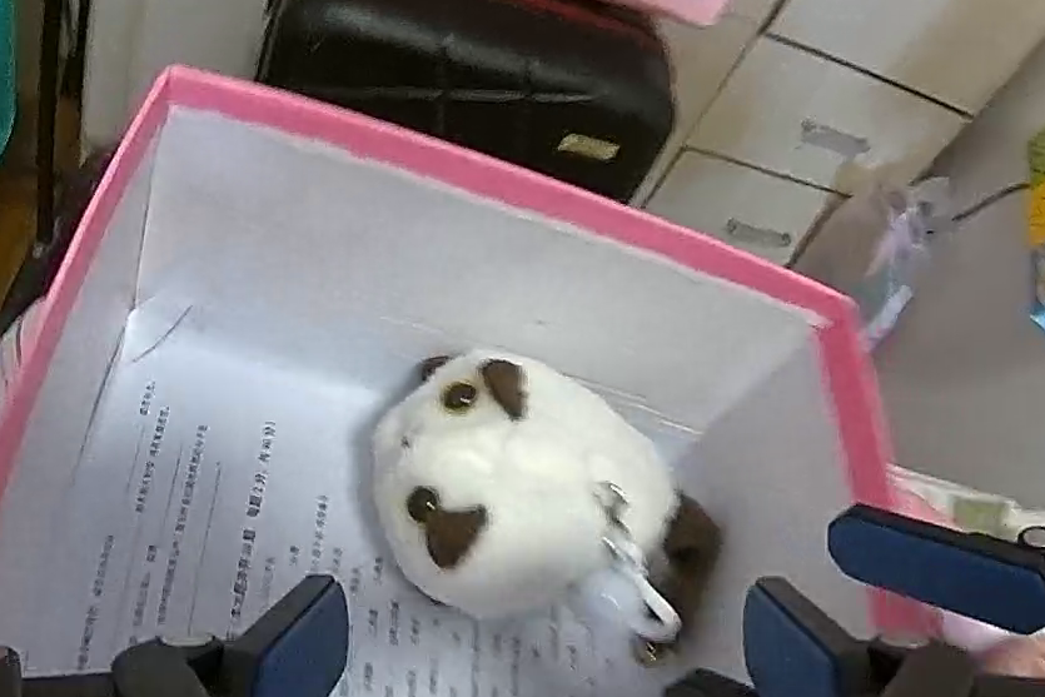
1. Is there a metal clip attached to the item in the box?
Yes, it has a silvery metal clip on it.
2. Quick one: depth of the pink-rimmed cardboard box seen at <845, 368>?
Around 262 mm.
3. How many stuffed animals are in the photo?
Just one.
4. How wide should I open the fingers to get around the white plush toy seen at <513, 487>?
Around 70 mm across.
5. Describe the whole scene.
A white plush toy with brown ears lies inside an open box with a pink rim, and the bottom of the box is covered with printed text. Dark gripper fingers with blue pads reach in along the lower edge. Behind the box are a shiny black object and some pale drawers.
